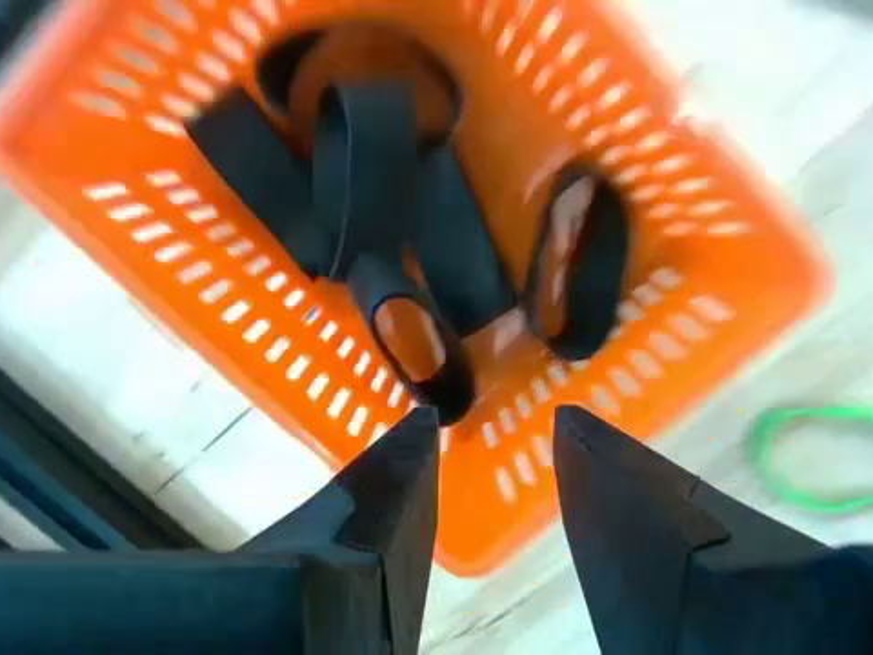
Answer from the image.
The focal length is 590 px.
tool-frame up/down offset to the orange basket seen at x=628, y=239 (m; positive means down)	-0.024
the orange basket seen at x=628, y=239 left or right of hand	right
the orange basket seen at x=628, y=239 depth value (m)	0.162
